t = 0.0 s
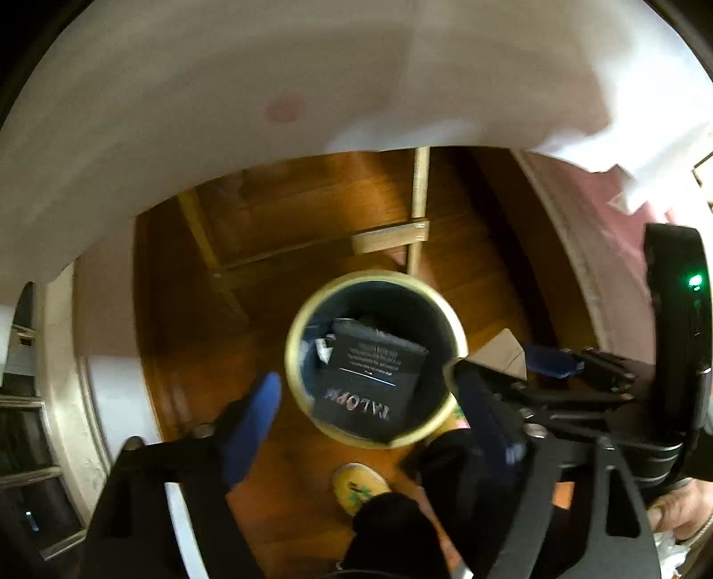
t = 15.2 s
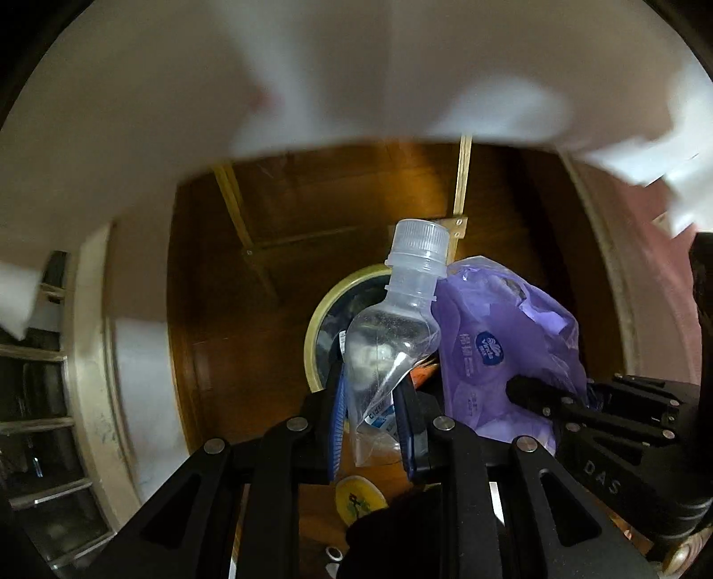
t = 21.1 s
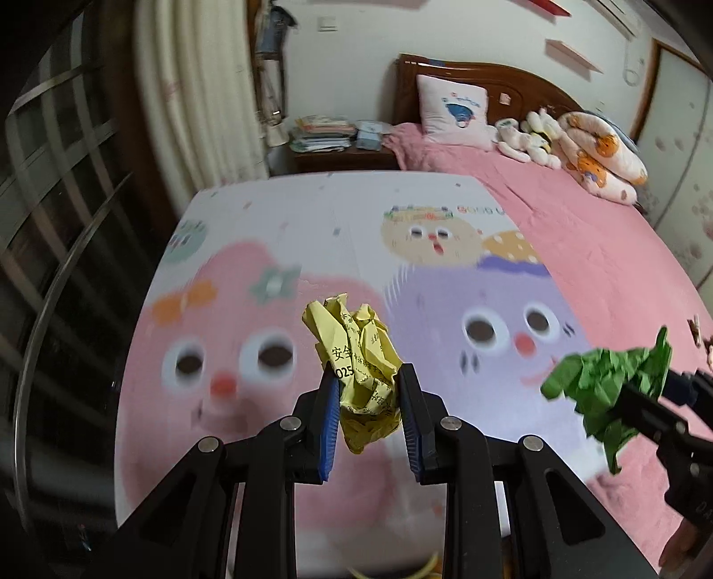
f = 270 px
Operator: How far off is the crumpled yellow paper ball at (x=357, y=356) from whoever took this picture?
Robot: Its depth is about 11.2 cm.
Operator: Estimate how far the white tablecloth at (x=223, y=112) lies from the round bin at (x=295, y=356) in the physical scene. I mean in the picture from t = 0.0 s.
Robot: Roughly 30.8 cm.
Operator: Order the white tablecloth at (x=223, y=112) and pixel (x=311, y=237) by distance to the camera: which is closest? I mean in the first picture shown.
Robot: The white tablecloth at (x=223, y=112), by the look of it.
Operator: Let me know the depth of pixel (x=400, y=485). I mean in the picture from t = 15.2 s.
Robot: Depth: 53.8 cm.
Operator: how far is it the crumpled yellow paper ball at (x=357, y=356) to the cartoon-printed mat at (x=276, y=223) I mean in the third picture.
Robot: roughly 37.5 cm
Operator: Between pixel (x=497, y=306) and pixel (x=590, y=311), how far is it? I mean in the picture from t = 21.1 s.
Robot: 44.9 cm or so.
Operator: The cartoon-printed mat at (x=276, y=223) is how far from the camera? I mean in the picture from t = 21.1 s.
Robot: 42.0 cm, roughly.
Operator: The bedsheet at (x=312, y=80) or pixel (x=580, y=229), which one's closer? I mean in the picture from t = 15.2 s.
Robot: Pretty sure it's the bedsheet at (x=312, y=80).
